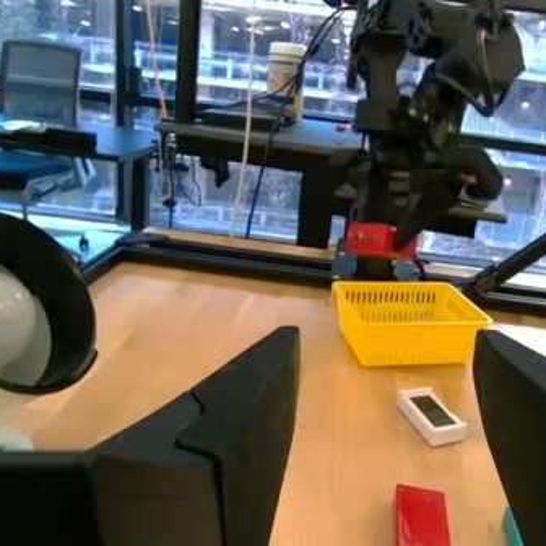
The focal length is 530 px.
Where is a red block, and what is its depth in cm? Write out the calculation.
Location: (420, 502)
Edges: (397, 515), (446, 515)
Size in pixels = 446 − 397 = 49 px
True size ≈ 3.3 cm
Distance from the camera = focal length × true size ÷ size in pixels = 530 × 3.3 ÷ 49 = 35.7 cm
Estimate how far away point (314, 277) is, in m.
0.750
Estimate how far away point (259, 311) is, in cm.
65.4
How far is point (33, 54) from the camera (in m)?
2.845
